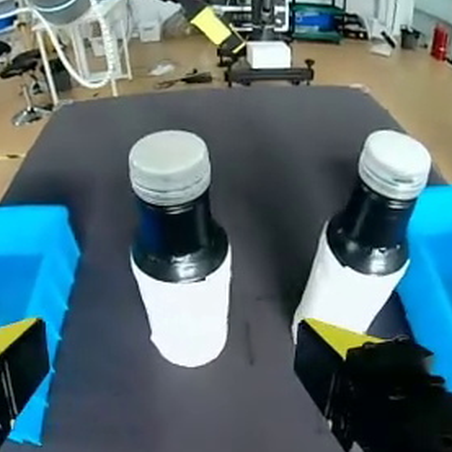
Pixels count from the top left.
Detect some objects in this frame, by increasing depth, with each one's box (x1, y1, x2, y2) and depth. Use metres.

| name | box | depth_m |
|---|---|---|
| black bottle | [129, 131, 228, 284] | 0.178 |
| red fire extinguisher | [431, 24, 449, 62] | 2.954 |
| white storage bin | [139, 21, 162, 42] | 3.570 |

